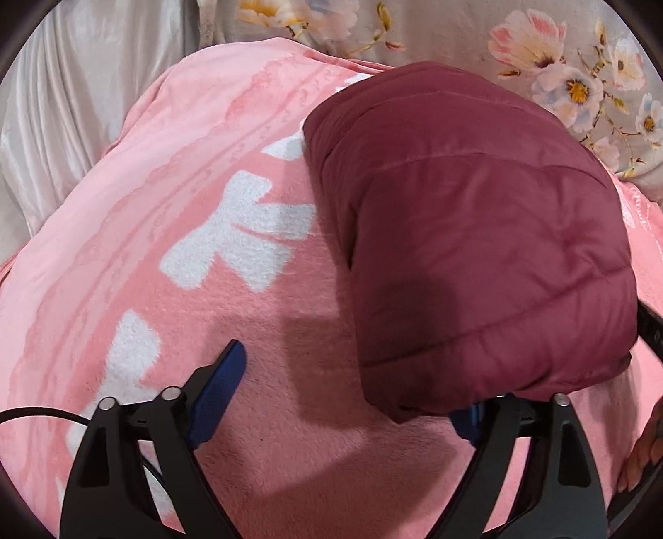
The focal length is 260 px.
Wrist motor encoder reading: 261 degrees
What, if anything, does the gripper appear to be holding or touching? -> A maroon quilted fabric item
Tell me the distance from the viewpoint to the pink blanket located at x=174, y=174. Round it. -> 0.22m
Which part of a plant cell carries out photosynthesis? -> The chloroplast
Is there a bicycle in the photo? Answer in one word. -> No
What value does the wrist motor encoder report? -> 261 degrees
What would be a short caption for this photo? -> Gripper with folded padded fabric on bedding
